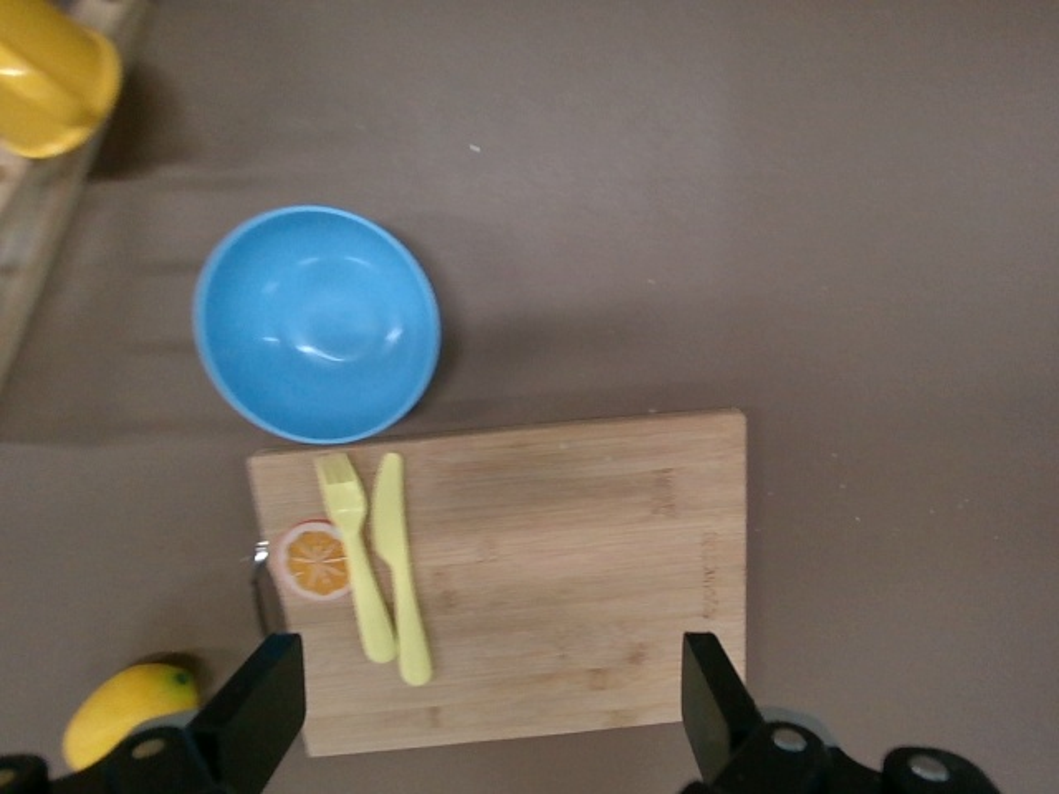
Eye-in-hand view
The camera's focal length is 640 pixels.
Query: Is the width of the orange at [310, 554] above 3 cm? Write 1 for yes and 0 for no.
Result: 1
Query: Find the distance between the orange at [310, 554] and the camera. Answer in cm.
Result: Around 42.8 cm.
